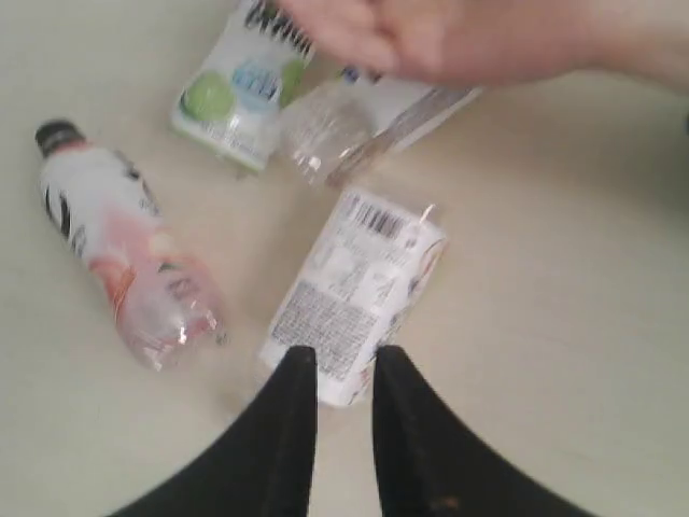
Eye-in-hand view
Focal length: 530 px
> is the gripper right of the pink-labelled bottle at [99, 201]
yes
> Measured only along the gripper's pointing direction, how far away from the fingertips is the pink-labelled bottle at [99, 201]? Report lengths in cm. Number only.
23.5
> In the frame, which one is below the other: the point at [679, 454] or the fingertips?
the point at [679, 454]
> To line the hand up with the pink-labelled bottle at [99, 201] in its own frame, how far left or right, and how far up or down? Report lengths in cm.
left by 15.7, down by 2.6
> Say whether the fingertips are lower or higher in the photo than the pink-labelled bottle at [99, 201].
lower
